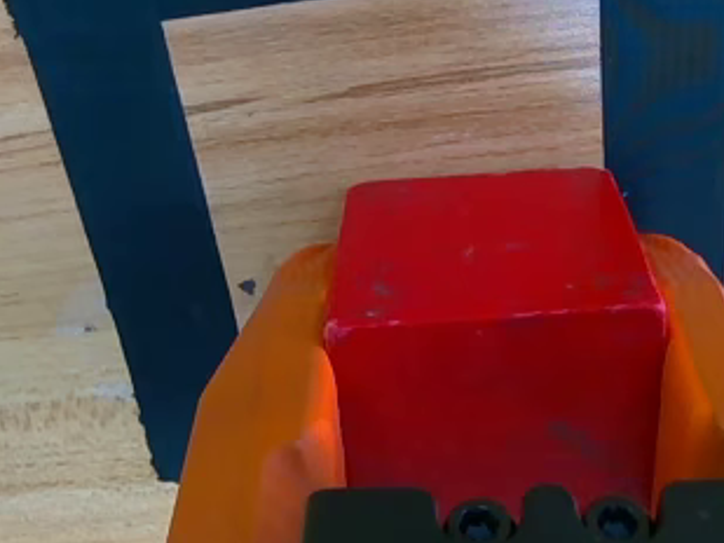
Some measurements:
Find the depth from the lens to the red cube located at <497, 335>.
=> about 4.3 inches
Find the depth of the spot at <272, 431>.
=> about 4.0 inches
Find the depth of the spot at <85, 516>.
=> about 7.0 inches
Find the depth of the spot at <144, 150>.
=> about 5.6 inches
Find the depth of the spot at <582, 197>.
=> about 5.1 inches
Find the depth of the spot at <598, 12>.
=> about 5.1 inches
